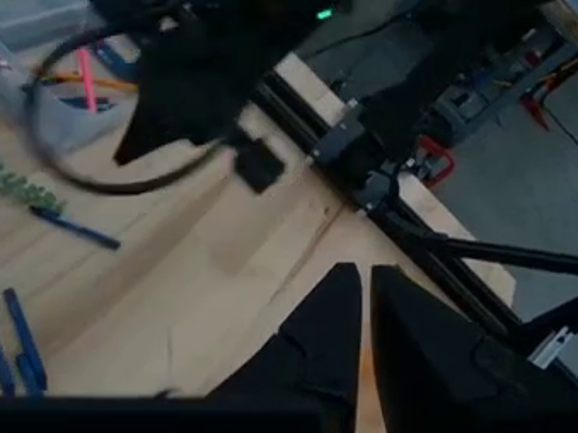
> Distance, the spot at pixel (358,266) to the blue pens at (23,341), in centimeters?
42.5 cm.
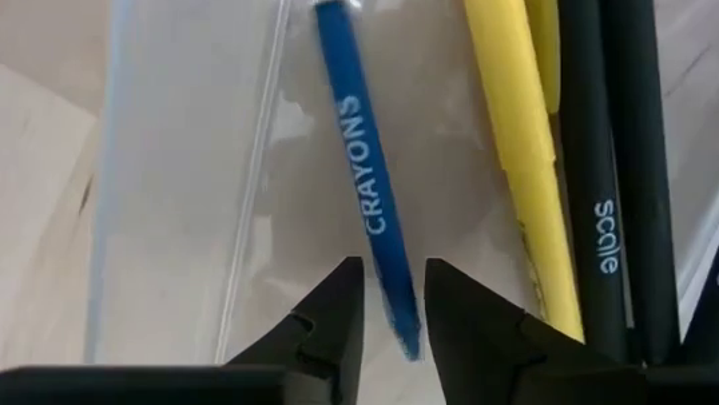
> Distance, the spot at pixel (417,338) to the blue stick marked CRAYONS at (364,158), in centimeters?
4.7 cm.
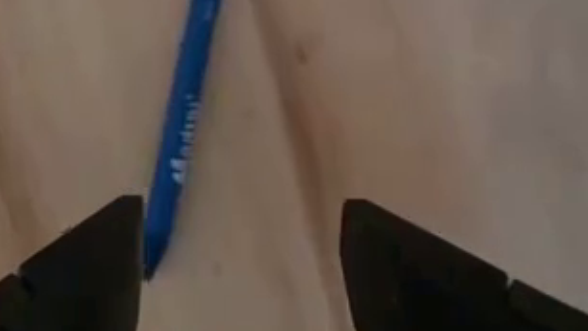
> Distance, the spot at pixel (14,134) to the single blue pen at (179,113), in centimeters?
4.6 cm.
